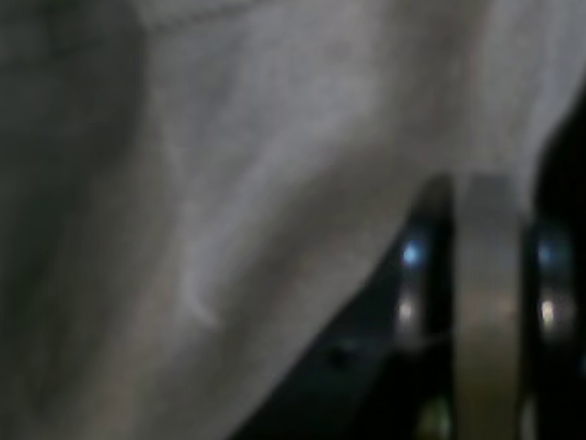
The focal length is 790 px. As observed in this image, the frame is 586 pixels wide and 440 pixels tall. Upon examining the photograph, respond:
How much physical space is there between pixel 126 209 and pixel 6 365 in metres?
0.037

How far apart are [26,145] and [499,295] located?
0.096 metres

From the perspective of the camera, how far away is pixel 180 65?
0.144m

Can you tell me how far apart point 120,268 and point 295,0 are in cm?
5.6

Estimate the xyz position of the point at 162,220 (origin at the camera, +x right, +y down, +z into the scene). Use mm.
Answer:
(-21, 1, 147)

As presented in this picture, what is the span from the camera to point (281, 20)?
0.434ft

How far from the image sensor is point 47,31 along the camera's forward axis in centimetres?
15.1

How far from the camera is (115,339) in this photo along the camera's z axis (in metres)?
0.152

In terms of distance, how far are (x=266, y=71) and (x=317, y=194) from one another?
0.071 ft

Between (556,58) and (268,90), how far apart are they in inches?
1.87

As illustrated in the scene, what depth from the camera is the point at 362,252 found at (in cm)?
12.8

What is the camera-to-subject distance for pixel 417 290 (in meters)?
0.092

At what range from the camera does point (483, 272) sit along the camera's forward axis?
8.9cm

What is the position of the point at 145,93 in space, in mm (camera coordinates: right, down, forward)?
(-23, -21, 147)

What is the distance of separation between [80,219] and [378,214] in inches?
2.20

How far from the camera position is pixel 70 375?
157 millimetres

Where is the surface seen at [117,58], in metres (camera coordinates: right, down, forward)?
(-0.027, -0.026, 0.148)

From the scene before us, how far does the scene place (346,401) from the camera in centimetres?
7.7
